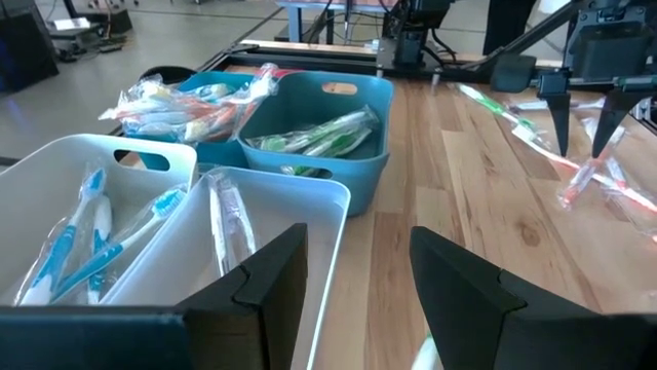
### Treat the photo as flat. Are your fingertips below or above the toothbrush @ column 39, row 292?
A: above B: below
A

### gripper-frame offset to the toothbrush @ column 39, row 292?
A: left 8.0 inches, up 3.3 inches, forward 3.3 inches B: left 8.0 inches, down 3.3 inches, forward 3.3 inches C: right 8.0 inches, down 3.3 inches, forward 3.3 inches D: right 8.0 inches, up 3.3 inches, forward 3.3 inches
B

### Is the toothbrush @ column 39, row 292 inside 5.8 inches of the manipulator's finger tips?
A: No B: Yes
A

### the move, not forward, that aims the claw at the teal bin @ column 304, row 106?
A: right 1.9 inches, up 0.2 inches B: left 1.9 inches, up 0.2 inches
B

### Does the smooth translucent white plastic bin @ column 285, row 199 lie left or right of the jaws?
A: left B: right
A

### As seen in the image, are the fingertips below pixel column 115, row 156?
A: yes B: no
A

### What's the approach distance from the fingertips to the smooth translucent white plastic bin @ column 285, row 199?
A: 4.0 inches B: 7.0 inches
B

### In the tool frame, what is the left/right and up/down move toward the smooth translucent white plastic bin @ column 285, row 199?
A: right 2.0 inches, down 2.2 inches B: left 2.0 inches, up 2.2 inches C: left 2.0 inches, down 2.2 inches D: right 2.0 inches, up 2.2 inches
C

